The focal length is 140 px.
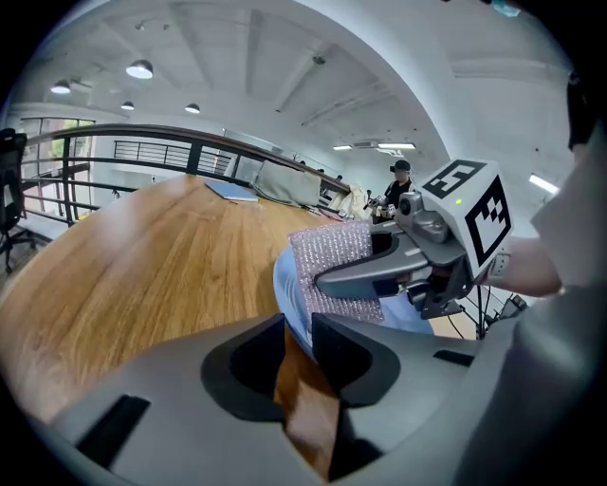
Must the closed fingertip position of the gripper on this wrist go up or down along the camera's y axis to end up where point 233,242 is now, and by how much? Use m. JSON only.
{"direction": "up", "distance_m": 0.055}

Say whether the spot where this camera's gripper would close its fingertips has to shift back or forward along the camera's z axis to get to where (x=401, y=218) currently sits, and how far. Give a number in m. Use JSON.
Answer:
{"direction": "forward", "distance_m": 0.024}

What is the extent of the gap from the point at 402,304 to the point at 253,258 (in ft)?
0.85

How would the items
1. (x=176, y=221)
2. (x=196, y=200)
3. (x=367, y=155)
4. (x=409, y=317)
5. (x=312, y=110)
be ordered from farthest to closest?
1. (x=367, y=155)
2. (x=312, y=110)
3. (x=196, y=200)
4. (x=176, y=221)
5. (x=409, y=317)

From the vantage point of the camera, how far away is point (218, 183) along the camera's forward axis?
54.0 cm

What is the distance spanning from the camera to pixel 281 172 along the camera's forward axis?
636mm

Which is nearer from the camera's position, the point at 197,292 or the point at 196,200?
the point at 197,292

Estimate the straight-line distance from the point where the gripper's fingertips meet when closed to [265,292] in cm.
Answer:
7.5

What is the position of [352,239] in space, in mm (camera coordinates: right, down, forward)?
(52, -4, 142)

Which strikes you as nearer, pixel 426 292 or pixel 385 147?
pixel 426 292

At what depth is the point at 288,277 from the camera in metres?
0.17

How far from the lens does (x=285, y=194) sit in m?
0.66

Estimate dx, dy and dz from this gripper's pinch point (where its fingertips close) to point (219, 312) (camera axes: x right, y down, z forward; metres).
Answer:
(-0.086, 0.013, 0.007)

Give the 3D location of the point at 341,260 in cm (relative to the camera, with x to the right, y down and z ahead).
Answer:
(4.1, 1.8, 14.2)

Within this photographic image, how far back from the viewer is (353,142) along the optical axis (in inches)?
174.51

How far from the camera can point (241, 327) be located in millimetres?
73

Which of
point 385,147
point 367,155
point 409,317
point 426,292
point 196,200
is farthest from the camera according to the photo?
point 367,155

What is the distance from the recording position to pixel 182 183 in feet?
1.33

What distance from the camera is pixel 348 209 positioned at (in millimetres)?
1092

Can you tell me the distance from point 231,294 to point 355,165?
6.30 metres

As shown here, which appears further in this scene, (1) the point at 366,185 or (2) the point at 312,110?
(1) the point at 366,185

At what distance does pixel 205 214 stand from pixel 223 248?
129mm

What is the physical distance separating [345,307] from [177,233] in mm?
261

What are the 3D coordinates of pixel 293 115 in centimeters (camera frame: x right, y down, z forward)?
(-30.0, -470.6, 419.6)

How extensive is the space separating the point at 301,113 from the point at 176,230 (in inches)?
231.95

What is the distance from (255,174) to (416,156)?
474.3cm

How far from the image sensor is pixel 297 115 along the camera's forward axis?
13.572ft
